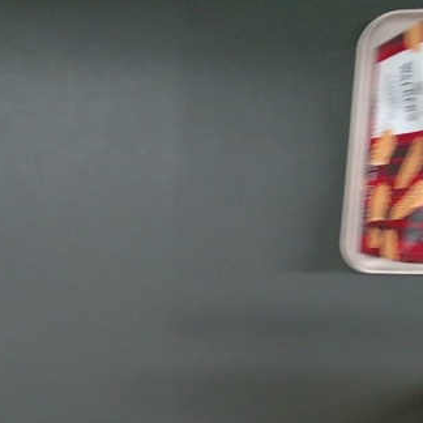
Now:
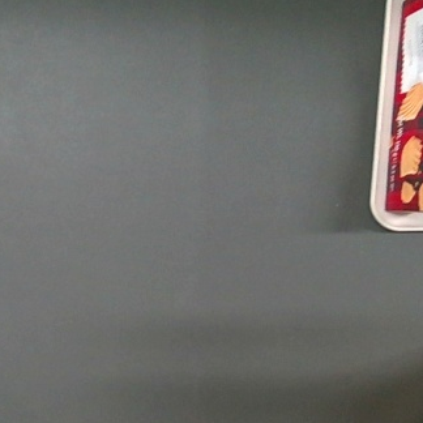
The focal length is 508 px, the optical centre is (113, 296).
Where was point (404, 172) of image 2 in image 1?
[374, 217]
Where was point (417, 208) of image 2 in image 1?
[383, 254]
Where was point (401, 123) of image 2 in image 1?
[373, 167]
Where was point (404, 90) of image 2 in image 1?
[376, 135]
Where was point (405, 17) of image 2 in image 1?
[375, 64]
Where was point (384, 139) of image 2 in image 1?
[356, 182]
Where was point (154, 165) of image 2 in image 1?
[129, 204]
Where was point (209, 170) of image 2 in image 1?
[182, 209]
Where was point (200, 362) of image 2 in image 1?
[173, 392]
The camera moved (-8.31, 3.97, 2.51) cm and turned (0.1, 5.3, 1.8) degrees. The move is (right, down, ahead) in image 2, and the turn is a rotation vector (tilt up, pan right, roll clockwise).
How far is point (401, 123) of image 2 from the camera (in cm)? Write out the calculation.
Same point in image 1: (373, 167)
Lens distortion: small
Corrected for the turn = (373, 167) rotated by (-0.1, -5.3, -1.8) degrees = (312, 166)
Parallax in x = 312 − 401 = -89 px
Pixels from centre = 312 − 113 = 199 px
Depth = (focal length × move right − pixels from centre × move ahead) ÷ parallax = (508 × (-8.31) − 199 × 2.51) ÷ (-89) = (-4221.48 − 499.49) ÷ (-89) = -4720.97 ÷ (-89) = 53.0 cm
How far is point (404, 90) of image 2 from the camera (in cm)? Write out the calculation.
Same point in image 1: (376, 135)
Lens distortion: small
Corrected for the turn = (376, 135) rotated by (-0.1, -5.3, -1.8) degrees = (314, 135)
Parallax in x = 314 − 404 = -90 px
Pixels from centre = 314 − 113 = 201 px
Depth = (focal length × move right − pixels from centre × move ahead) ÷ parallax = (508 × (-8.31) − 201 × 2.51) ÷ (-90) = (-4221.48 − 504.51) ÷ (-90) = -4725.99 ÷ (-90) = 52.5 cm
